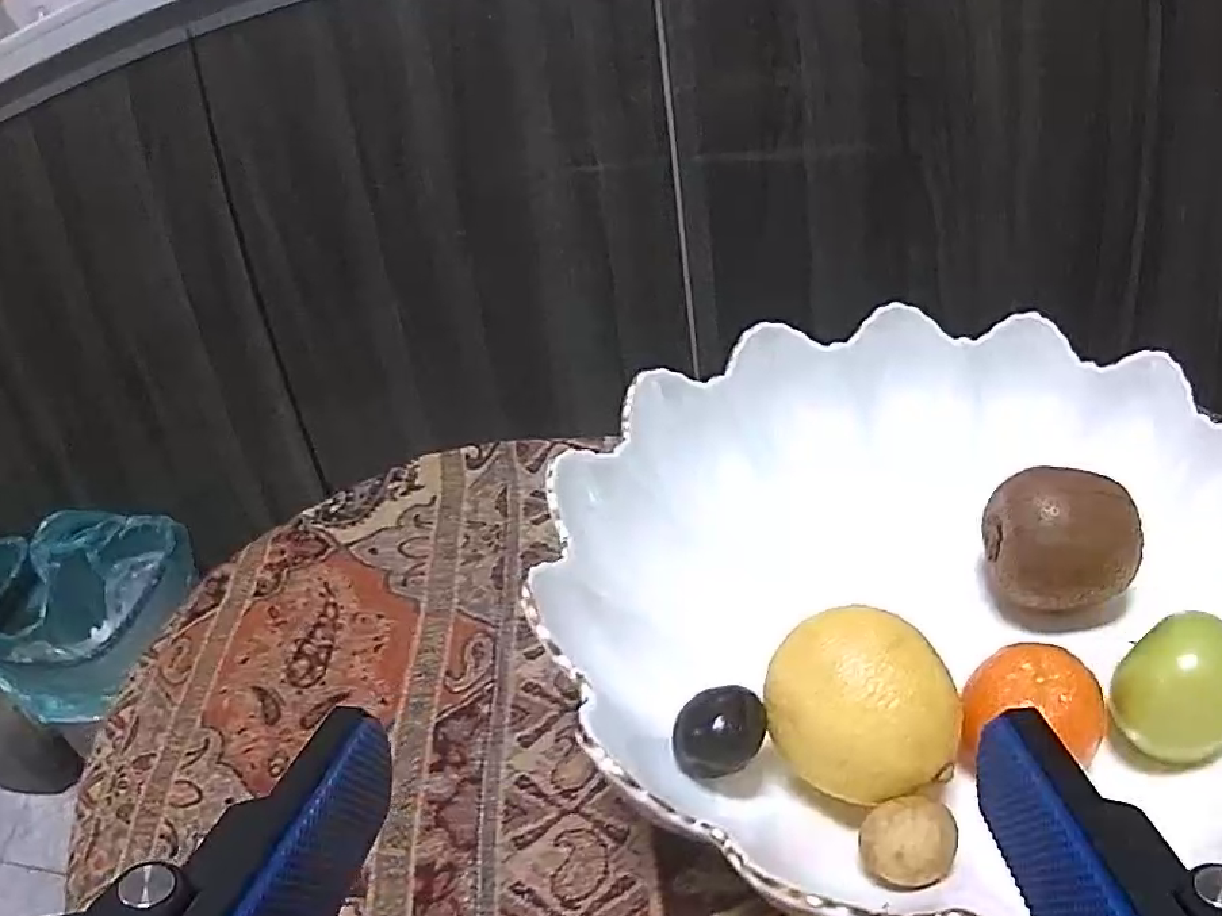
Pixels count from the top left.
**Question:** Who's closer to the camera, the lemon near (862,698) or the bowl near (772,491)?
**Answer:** the lemon

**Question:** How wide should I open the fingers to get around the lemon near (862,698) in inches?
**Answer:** about 2.0 in

